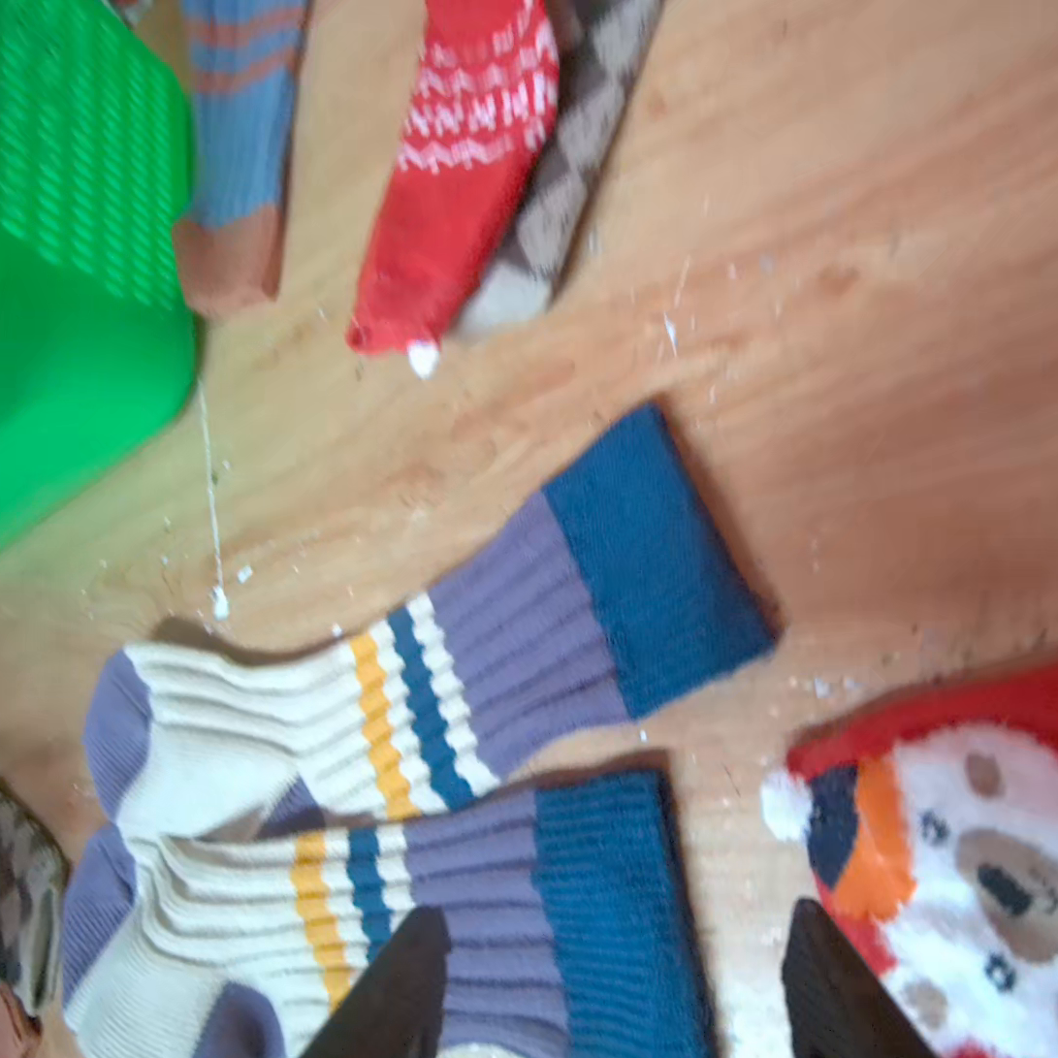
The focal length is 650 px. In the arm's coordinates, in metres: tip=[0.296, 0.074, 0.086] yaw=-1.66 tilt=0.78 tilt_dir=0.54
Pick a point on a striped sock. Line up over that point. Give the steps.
Striped sock: pixel (601, 608)
Spot straight below the gripper: (781, 831)
Gap right in the picture ≈ -0.049 m
Gap up in the picture ≈ 0.054 m
Picture right, in the arm's axes = (cos(yaw), sin(yaw)) = (cos(-1.66), sin(-1.66)) = (-0.089, -0.996)
Picture up, in the arm's axes = (-sin(yaw), cos(yaw)) = (0.996, -0.089)
Move = gap right × picture right + gap up × picture up = -0.049 × (-0.089, -0.996) + 0.054 × (0.996, -0.089) = (0.058, 0.044) m
Target = tip + move = (0.296, 0.074) + (0.058, 0.044) = (0.354, 0.118) m
Distance to move = √(0.058² + 0.044²) = 0.073 m
Lined up to begin with (within 0.02 m)? 0.073 ≥ 0.02, so no
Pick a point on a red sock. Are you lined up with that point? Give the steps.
Red sock: pixel (485, 99)
Spot straight below the gripper: (781, 831)
Gap right in the picture ≈ -0.087 m
Gap up in the picture ≈ 0.213 m
Picture right, in the arm's axes = (cos(yaw), sin(yaw)) = (cos(-1.66), sin(-1.66)) = (-0.089, -0.996)
Picture up, in the arm's axes = (-sin(yaw), cos(yaw)) = (0.996, -0.089)
Move = gap right × picture right + gap up × picture up = -0.087 × (-0.089, -0.996) + 0.213 × (0.996, -0.089) = (0.220, 0.068) m
Target = tip + move = (0.296, 0.074) + (0.220, 0.068) = (0.516, 0.142) m
Distance to move = √(0.220² + 0.068²) = 0.230 m
Lined up (within 0.02 m)? 0.230 ≥ 0.02, so no
